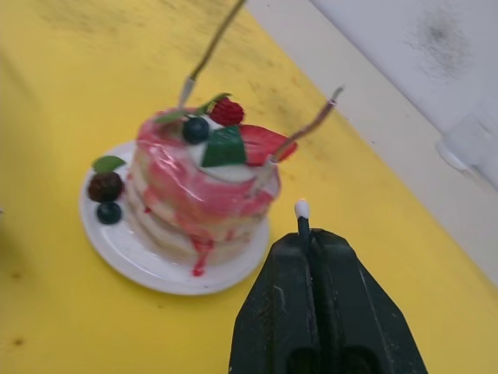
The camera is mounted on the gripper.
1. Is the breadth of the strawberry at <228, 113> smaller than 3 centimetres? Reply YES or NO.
YES
